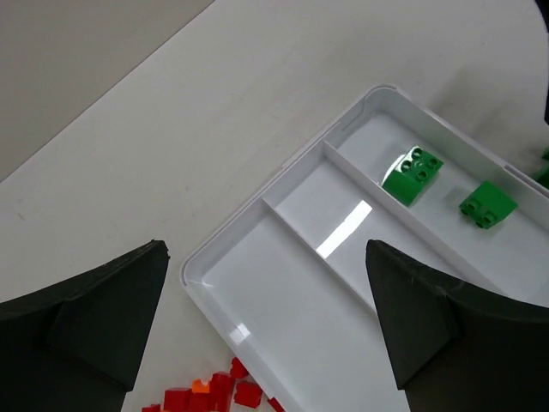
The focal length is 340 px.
If this picture were projected onto a screen, which side would the small green brick at (486, 205) be on for the audience in front: left or right?
right
To approach the small green brick at (486, 205) from its side facing away from the gripper, should you come in from the left or right, in the camera's view?
right
